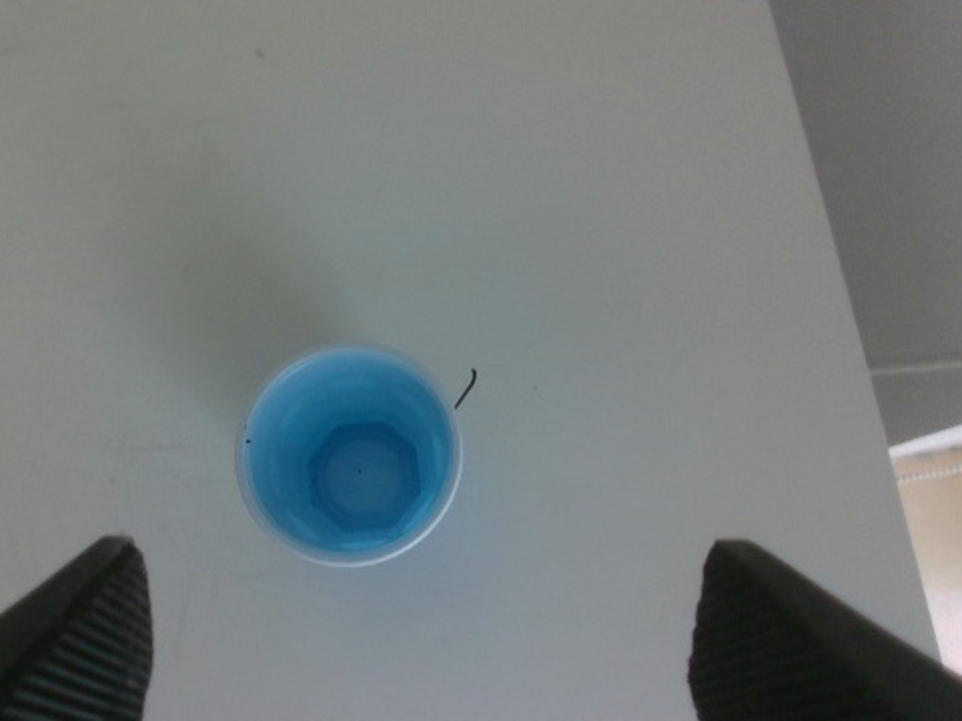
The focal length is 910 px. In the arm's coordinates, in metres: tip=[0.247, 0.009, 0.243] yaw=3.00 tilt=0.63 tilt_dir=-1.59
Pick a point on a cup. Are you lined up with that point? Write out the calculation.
Cup: at (349, 455)
Spot straight below the gripper: (450, 606)
Gap right in the image ≈ -0.040 m
Gap up in the image ≈ 0.059 m
Image right, in the arm's axes = (cos(yaw), sin(yaw)) = (cos(3.00), sin(3.00)) = (-0.990, 0.141)
Image up, in the arm's axes = (-sin(yaw), cos(yaw)) = (-0.141, -0.990)
Move = gap right · image right + gap up · image up = -0.040 · (-0.990, 0.141) + 0.059 · (-0.141, -0.990) = (0.031, -0.064) m
New position = tip + move = (0.247, 0.009) + (0.031, -0.064) = (0.278, -0.055) m
Distance to move = √(0.031² + (-0.064)²) = 0.071 m
Lined up (within 0.02 m)? 0.071 ≥ 0.02, so no
